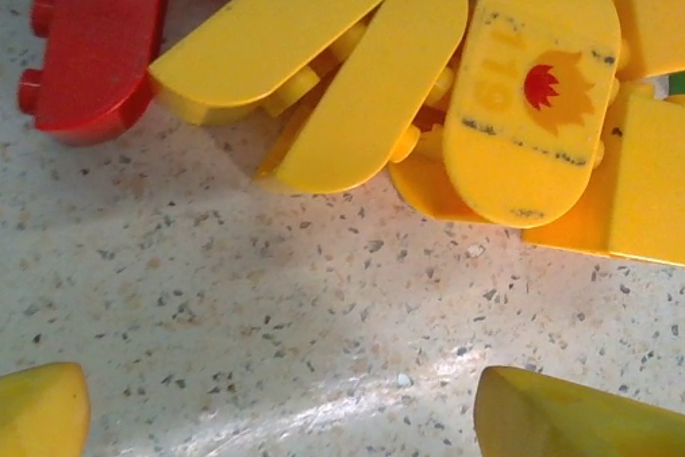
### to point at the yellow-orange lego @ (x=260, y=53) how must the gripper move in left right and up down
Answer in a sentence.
Slide 0.005 meters left and 0.051 meters up.

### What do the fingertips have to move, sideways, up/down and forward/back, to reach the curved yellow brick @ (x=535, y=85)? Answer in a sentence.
The move is 0.057 meters right, 0.042 meters up and 0.050 meters forward.

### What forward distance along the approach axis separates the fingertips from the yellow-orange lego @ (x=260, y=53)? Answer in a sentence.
That'd be 0.040 meters.

